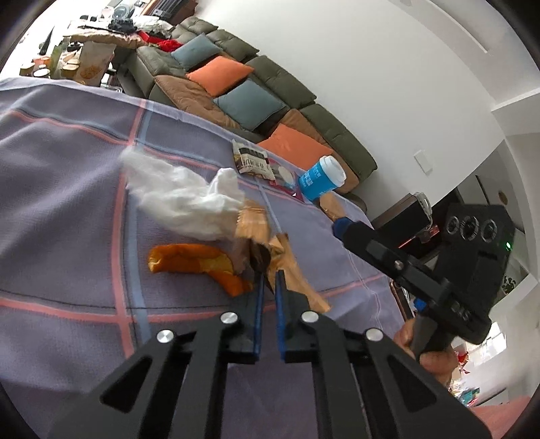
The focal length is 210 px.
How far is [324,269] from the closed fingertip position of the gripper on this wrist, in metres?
0.13

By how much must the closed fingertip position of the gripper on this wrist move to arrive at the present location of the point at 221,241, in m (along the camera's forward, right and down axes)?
(0.003, -0.032, -0.024)

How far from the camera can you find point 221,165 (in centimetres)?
20.6

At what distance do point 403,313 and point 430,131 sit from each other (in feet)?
4.85

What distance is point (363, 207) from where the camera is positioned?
1499 mm

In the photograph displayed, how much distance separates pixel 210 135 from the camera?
0.714ft

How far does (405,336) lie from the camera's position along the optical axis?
14.6 centimetres

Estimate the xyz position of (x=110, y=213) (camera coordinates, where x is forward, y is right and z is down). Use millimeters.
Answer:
(93, -93, -6)

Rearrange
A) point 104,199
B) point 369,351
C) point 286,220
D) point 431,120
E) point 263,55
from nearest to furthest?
point 369,351 < point 104,199 < point 286,220 < point 431,120 < point 263,55

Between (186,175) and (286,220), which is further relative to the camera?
(286,220)

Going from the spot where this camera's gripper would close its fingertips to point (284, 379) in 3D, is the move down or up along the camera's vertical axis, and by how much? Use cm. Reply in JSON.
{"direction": "down", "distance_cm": 6.9}

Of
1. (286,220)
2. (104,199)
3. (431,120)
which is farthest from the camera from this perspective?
(431,120)

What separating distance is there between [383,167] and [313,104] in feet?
2.32

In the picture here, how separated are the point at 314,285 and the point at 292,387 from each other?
0.11 metres

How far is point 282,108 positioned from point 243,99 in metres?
0.27

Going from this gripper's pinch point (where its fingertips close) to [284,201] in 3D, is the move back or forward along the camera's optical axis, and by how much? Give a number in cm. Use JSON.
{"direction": "forward", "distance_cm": 13.2}

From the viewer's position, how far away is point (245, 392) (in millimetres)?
90

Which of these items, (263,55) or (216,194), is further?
(263,55)

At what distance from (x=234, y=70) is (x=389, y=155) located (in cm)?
132.3

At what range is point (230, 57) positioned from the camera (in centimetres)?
132.1

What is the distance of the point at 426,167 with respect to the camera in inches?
48.20

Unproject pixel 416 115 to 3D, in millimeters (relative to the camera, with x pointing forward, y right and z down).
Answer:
(1129, 1101, -831)

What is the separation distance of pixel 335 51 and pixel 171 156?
1834 millimetres

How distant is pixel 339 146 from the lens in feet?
4.19

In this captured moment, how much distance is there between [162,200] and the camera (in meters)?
0.10

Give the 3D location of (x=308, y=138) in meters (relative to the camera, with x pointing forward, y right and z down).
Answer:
(1.223, 0.231, -0.541)

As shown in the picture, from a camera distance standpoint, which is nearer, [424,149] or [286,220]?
[286,220]
